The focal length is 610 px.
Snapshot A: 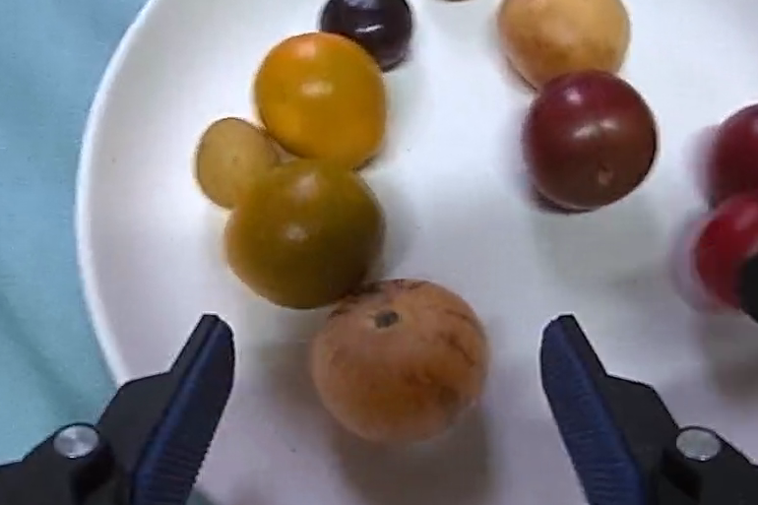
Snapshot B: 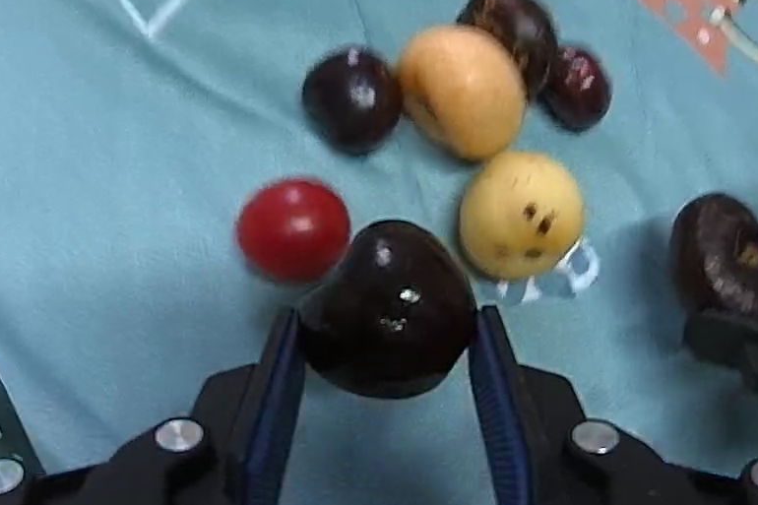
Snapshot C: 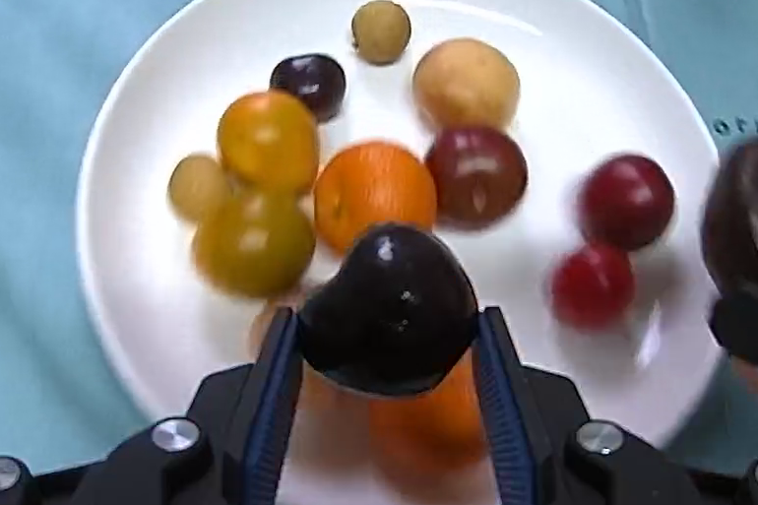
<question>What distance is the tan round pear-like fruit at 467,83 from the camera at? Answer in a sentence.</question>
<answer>I'd say 236mm.</answer>
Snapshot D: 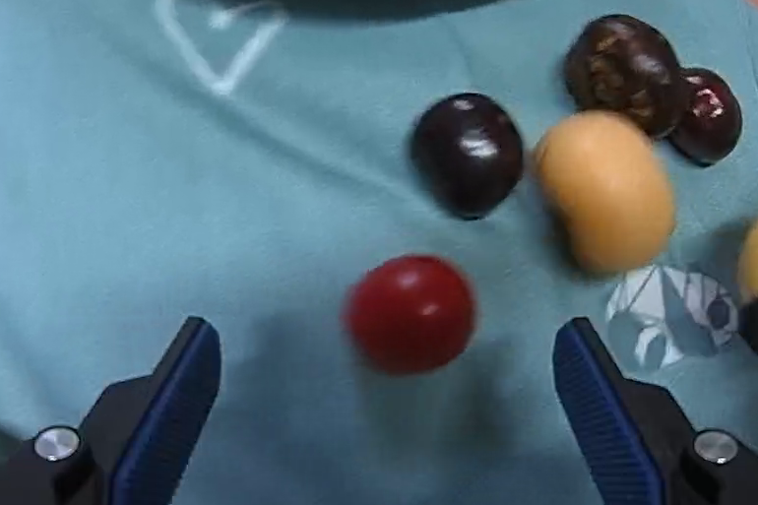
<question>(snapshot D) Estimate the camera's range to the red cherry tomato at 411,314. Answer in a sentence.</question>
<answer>I'd say 135mm.</answer>
